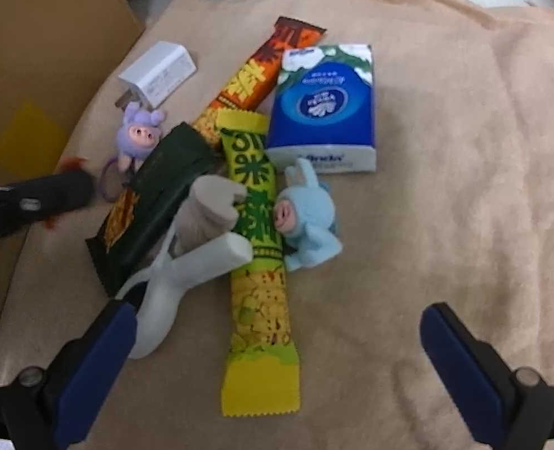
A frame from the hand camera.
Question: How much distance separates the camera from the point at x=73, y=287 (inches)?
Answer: ~7in

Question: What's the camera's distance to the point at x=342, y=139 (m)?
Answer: ~0.14m

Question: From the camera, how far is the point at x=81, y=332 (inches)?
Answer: ~6in

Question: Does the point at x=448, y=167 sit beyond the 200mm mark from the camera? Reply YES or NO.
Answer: NO

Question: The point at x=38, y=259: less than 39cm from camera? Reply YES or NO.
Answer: YES

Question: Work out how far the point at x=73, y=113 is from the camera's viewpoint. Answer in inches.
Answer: ~9in

